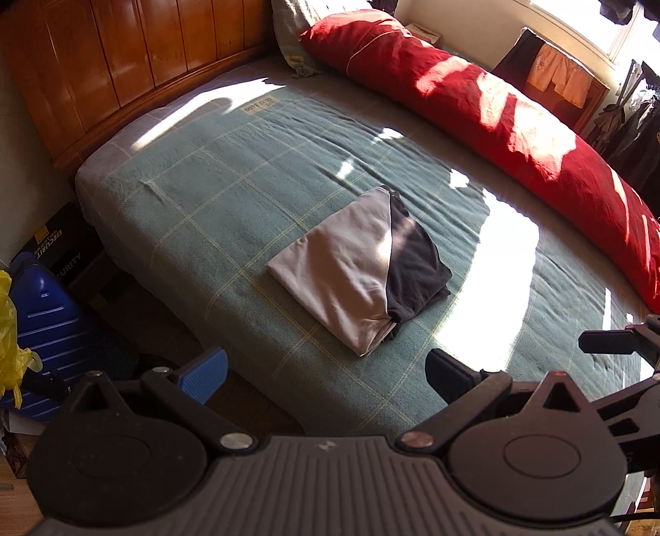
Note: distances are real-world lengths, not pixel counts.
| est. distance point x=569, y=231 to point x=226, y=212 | 0.95 m |
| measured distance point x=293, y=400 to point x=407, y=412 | 0.19 m |
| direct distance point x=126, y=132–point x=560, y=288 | 1.24 m |
